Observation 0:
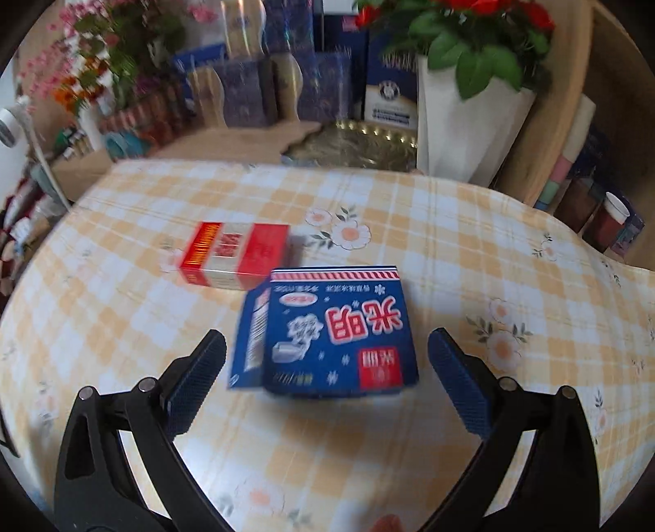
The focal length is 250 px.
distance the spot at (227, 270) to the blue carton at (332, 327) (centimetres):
9.5
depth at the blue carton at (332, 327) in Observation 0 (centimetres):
13.7
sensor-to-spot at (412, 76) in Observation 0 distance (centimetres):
38.9
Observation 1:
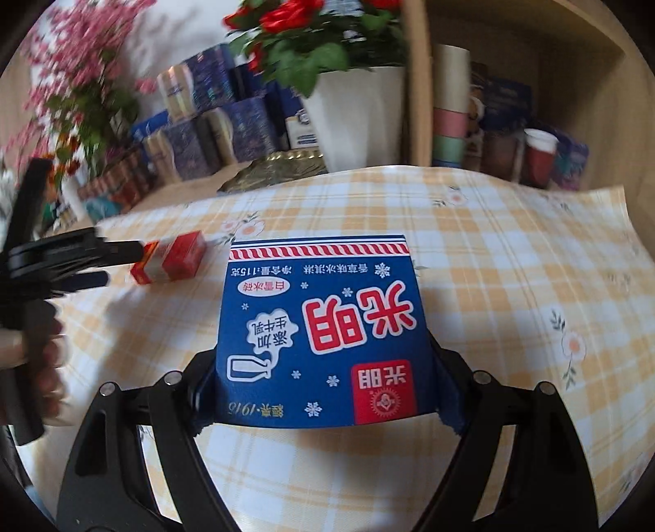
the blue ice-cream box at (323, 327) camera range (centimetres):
9.1
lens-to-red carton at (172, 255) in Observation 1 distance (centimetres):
23.5
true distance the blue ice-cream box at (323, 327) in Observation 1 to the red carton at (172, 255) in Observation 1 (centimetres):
22.2
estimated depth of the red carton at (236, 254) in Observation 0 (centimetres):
18.9
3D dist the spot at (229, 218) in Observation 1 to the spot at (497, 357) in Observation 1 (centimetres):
33.3
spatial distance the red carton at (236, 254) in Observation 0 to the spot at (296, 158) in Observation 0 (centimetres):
24.2
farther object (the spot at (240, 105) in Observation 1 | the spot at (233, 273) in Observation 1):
spot at (240, 105) in Observation 1
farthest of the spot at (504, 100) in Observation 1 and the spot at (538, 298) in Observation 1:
spot at (504, 100) in Observation 1
